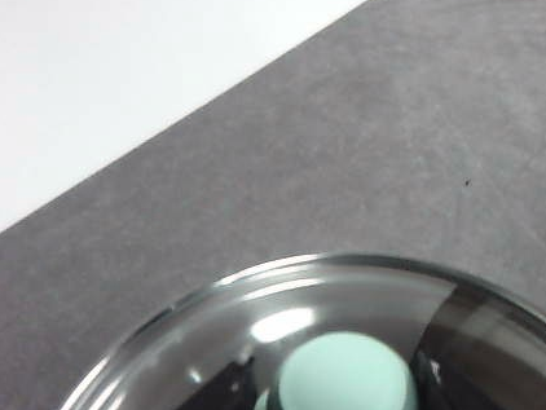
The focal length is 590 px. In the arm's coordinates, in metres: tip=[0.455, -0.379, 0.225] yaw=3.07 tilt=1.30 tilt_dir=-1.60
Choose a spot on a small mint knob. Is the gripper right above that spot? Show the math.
Small mint knob: at (340, 404)
Spot straight below the gripper: (341, 370)
Gap right in the image ≈ 0.001 m
Gap up in the image ≈ -0.009 m
Image right, in the arm's axes = (cos(yaw), sin(yaw)) = (cos(3.07), sin(3.07)) = (-0.997, 0.072)
Image up, in the arm's axes = (-sin(yaw), cos(yaw)) = (-0.072, -0.997)
Move = gap right * image right + gap up * image up = 0.001 * (-0.997, 0.072) + (-0.009) * (-0.072, -0.997) = (0.000, 0.009) m
Target = tip + move = (0.455, -0.379) + (0.000, 0.009) = (0.455, -0.370) m
Length of the move = sqrt(0.000^2 + 0.009^2) = 0.009 m
Lined up (within 0.02 m)? 0.009 < 0.02, so yes
